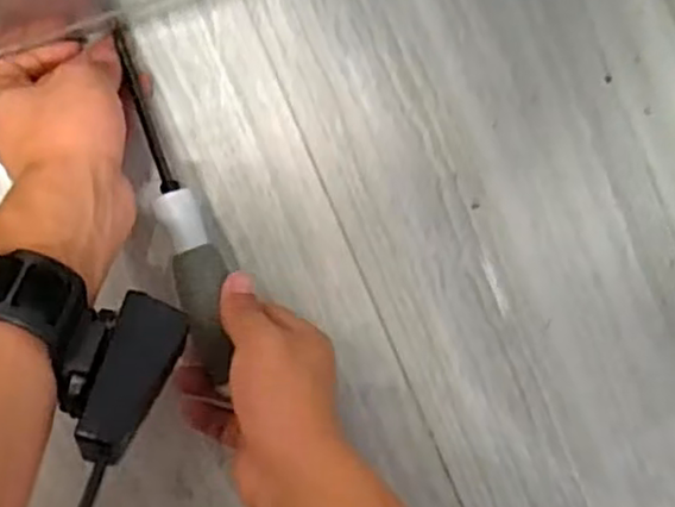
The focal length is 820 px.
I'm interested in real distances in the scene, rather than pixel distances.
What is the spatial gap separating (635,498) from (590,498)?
30mm

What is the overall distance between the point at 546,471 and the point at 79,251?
321 mm

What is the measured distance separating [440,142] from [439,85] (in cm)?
3.4

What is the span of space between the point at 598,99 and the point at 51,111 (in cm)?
31.9

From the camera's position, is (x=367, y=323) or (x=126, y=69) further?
(x=367, y=323)

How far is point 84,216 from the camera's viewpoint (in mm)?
361

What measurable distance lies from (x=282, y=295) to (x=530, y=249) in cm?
15.5

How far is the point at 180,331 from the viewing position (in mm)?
361

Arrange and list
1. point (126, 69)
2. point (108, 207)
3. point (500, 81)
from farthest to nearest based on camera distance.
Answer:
point (500, 81), point (126, 69), point (108, 207)

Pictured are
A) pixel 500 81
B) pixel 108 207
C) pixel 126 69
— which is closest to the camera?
pixel 108 207

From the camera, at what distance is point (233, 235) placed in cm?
47.8

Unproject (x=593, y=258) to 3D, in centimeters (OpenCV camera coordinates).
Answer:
(15.9, 0.3, 50.6)

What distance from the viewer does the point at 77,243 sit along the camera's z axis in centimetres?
35.5

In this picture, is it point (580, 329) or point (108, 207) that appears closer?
point (108, 207)

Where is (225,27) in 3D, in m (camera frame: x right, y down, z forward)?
(-0.065, -0.130, 0.470)

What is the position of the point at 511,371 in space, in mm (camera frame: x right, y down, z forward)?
(108, 73, 506)

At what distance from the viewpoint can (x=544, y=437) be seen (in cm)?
51.1

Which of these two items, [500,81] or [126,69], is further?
[500,81]

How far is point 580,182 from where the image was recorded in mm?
503

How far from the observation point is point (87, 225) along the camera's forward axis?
0.361 meters

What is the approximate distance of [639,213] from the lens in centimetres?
50.6

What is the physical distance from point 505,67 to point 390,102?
74 millimetres

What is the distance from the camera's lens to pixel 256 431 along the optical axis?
1.215ft
